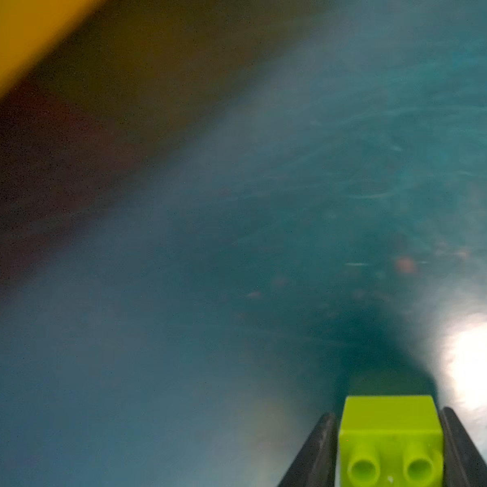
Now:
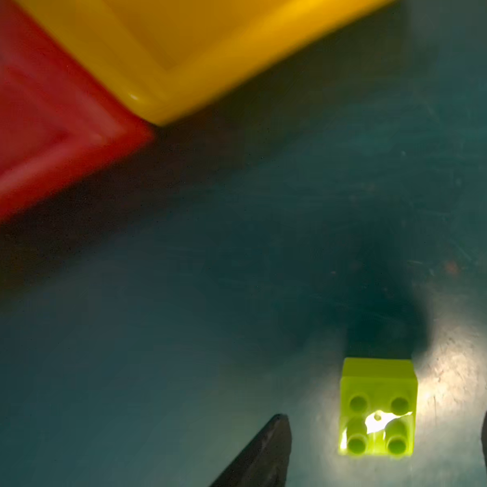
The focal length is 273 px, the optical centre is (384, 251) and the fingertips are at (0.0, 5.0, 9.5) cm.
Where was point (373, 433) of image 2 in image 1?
out of view
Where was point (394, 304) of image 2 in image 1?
[339, 324]
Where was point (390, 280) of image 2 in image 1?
[326, 294]
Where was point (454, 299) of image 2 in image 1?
[415, 305]
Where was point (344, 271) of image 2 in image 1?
[267, 292]
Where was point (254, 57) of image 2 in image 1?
out of view
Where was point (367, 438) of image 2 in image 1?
out of view
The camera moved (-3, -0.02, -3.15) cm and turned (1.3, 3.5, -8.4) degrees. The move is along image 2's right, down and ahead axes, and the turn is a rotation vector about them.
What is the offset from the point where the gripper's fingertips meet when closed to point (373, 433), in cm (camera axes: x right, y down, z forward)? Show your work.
In image 1: out of view, so can't triangulate
Depth by eye ≈ 10.3 cm
Right of the camera ≈ -0.4 cm
Down from the camera ≈ 6.4 cm
From the fingertips = (right, down, depth) − fingertips = (-0.4, 6.4, 10.3) − (0.0, 5.0, 9.5) = (-0.4, 1.4, 0.8) cm
Between the fingers? maybe
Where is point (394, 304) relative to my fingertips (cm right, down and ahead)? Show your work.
In image 1: (339, 324)
Lens distortion: small
Corrected for the turn = (339, 324) rotated by (-1.3, -3.5, 8.4) degrees = (310, 323)
Parallax in x = 310 − 394 = -84 px
Pixels from centre = 310 − 384 = -74 px
Depth = (focal length × move right − pixels from centre × move ahead) / parallax = (273 × (-3) − (-74) × (-3.15)) / (-84) = (-819 − 233.1) / (-84) = -1052.1 / (-84) = 12.5 cm
Right of the camera = (x − centre x) × depth / focal length = (394 − 384) × 12.5 / 273 = 0.5 cm
Down from the camera = (y − centre y) × depth / focal length = (304 − 251) × 12.5 / 273 = 2.4 cm
From the fingertips = (right, down, depth) − fingertips = (0.5, 2.4, 12.5) − (0.0, 5.0, 9.5) = (0.5, -2.6, 3.0) cm
Between the fingers? no
